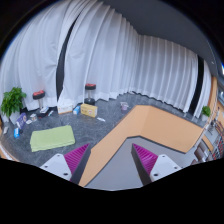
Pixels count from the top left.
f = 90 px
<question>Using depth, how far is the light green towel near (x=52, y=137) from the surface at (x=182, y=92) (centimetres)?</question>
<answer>They're about 240.3 cm apart.</answer>
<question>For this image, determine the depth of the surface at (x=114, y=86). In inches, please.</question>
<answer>The depth is 52.1 in.</answer>
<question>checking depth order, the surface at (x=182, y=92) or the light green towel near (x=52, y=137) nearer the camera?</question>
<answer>It looks like the light green towel near (x=52, y=137) is nearer.</answer>
